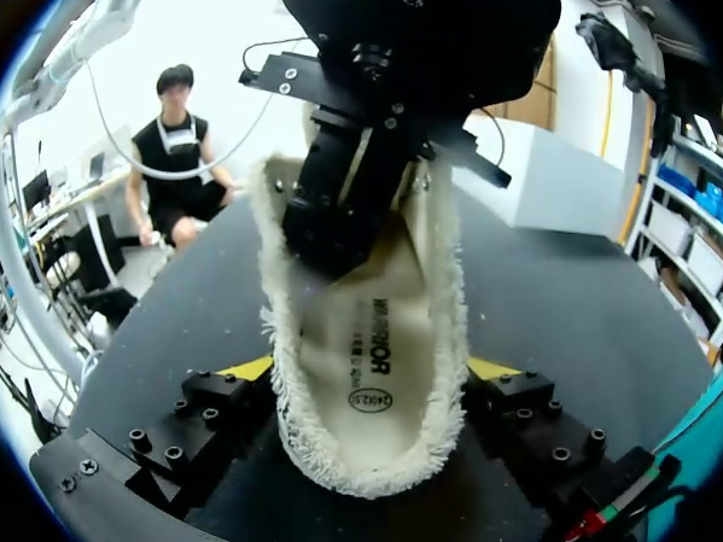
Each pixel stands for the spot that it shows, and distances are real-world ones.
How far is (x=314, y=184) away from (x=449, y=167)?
61 millimetres

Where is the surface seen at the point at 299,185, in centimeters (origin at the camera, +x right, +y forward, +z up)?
(-2.8, 10.9, 3.9)

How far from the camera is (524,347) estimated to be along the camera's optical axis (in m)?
0.14

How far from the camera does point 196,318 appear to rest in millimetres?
153

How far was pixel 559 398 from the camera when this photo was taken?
0.339 feet

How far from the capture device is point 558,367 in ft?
0.40

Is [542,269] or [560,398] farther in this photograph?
[542,269]

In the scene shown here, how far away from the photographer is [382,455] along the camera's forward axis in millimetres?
72

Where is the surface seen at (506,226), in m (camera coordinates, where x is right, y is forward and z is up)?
(0.196, 0.303, 0.060)

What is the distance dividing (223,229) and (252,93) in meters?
1.44

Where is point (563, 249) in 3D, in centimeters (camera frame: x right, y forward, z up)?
(26.8, 26.2, 2.8)

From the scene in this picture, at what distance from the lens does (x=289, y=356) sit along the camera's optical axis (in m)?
0.08

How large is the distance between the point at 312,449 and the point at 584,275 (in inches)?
12.37

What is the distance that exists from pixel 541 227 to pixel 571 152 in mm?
126

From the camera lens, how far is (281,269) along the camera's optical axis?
0.10 meters

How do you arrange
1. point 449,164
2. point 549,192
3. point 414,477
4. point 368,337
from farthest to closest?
point 549,192, point 368,337, point 449,164, point 414,477

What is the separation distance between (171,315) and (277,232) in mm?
127

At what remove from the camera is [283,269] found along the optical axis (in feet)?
0.33

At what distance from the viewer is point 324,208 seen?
111mm

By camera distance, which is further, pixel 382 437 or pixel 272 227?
pixel 272 227

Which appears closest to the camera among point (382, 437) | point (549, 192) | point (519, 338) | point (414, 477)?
point (414, 477)

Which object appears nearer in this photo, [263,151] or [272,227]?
[272,227]

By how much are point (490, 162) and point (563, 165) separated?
283mm
